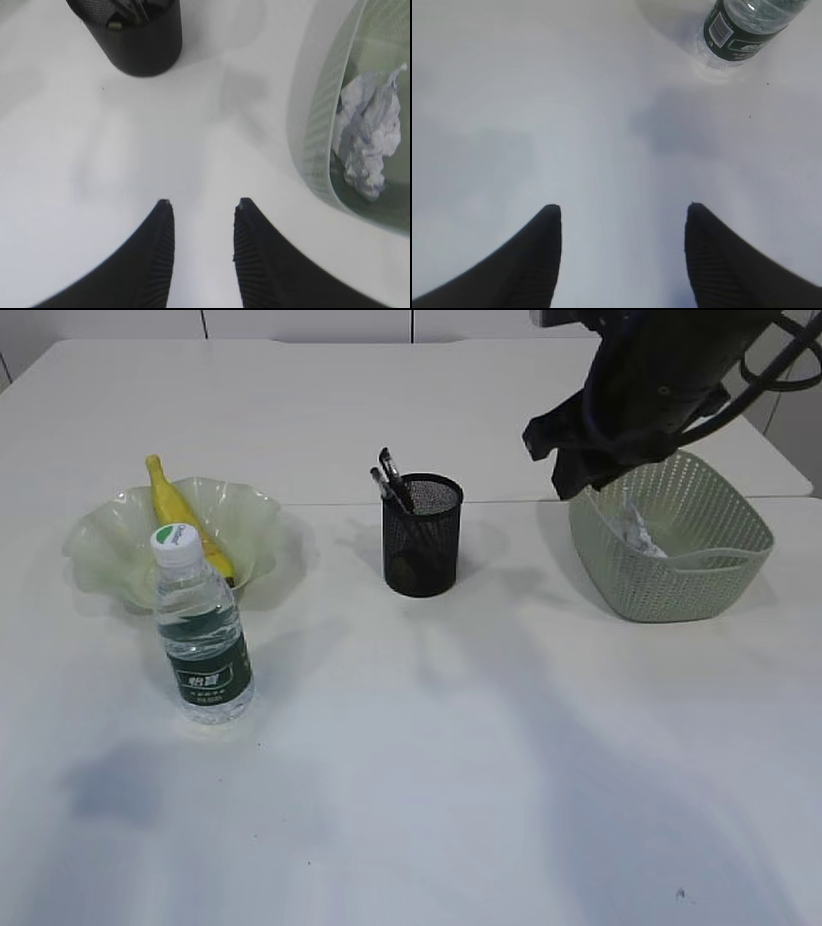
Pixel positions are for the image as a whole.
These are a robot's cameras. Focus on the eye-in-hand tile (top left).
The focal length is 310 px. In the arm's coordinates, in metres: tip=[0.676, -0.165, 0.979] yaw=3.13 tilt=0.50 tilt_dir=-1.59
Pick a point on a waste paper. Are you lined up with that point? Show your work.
Waste paper: pixel (367, 142)
Where the gripper would land: (198, 182)
Gap right in the image ≈ 0.143 m
Gap up in the image ≈ 0.036 m
Image right, in the arm's axes = (cos(yaw), sin(yaw)) = (cos(3.13), sin(3.13)) = (-1.000, 0.012)
Image up, in the arm's axes = (-sin(yaw), cos(yaw)) = (-0.012, -1.000)
Move = gap right * image right + gap up * image up = 0.143 * (-1.000, 0.012) + 0.036 * (-0.012, -1.000) = (-0.143, -0.034) m
New position = tip + move = (0.676, -0.165) + (-0.143, -0.034) = (0.533, -0.199) m
Length of the move = sqrt((-0.143)^2 + (-0.034)^2) = 0.147 m
Lined up (within 0.02 m)? 0.147 >= 0.02, so no
